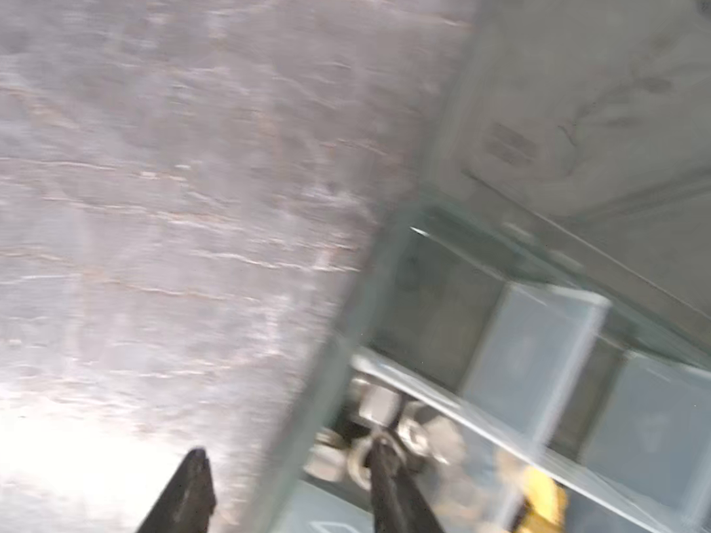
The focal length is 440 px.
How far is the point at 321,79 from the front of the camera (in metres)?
0.20

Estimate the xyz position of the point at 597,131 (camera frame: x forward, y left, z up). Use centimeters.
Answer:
(24.6, -12.1, 6.6)

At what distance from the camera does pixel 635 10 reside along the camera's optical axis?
9.73 inches

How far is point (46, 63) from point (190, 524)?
0.19 m

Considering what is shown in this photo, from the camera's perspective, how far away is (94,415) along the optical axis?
7.36 inches

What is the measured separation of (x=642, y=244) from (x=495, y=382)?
0.11 meters

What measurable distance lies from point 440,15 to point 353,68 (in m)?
0.05

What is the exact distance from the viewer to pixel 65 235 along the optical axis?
17.7 centimetres

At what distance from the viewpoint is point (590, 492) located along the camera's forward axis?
196 millimetres

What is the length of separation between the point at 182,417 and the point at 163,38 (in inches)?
6.34

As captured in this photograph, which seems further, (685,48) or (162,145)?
(685,48)

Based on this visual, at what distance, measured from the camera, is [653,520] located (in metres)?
0.21

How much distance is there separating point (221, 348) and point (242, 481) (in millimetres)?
59

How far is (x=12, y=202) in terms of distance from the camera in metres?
0.17

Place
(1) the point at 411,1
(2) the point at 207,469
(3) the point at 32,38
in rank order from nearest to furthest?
(2) the point at 207,469
(3) the point at 32,38
(1) the point at 411,1

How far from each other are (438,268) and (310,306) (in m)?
0.06

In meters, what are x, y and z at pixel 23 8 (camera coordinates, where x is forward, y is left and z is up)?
(0.163, 0.144, 0.104)

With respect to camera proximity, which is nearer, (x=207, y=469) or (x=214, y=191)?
(x=207, y=469)

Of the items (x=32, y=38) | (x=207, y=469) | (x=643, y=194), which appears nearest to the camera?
(x=207, y=469)

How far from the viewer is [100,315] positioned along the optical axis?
7.24 inches

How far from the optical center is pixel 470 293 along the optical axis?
23.1 centimetres

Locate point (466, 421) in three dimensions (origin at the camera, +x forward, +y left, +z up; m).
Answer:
(0.178, -0.039, -0.052)

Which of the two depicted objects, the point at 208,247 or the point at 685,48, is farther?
the point at 685,48
